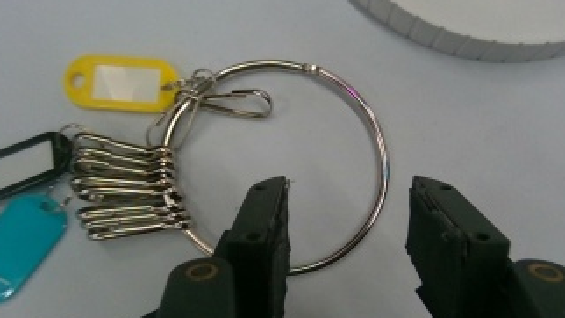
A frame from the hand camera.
1. From the camera's spot, on which side of the teal tag located at (18, 239) should I tell someone to look for the yellow tag located at (111, 83), right or left?
Options: left | right
right
2. Viewing this photo on a small screen that starts at the top and scrolls down, which of the yellow tag located at (111, 83) or the teal tag located at (18, 239) comes into view first?
Options: the yellow tag | the teal tag
the yellow tag
3. To tow the yellow tag located at (111, 83) toward the nearer side edge of the picture, do you pull it right?
Options: yes | no
no
